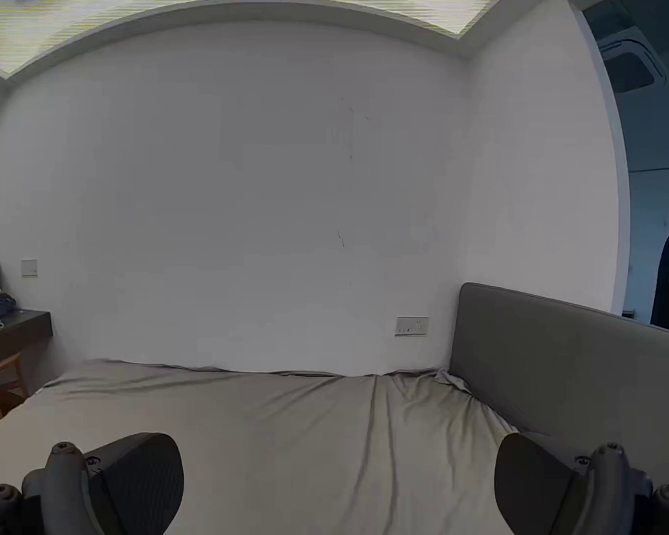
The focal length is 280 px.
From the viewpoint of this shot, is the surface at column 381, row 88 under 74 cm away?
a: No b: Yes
a
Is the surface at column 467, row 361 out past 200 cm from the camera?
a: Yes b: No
b
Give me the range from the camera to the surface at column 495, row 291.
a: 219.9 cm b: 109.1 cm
b
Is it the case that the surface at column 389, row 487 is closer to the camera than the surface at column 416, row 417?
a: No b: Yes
b
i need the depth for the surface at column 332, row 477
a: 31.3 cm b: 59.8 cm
b
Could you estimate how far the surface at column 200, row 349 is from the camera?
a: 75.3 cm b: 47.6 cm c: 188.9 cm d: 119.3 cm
d
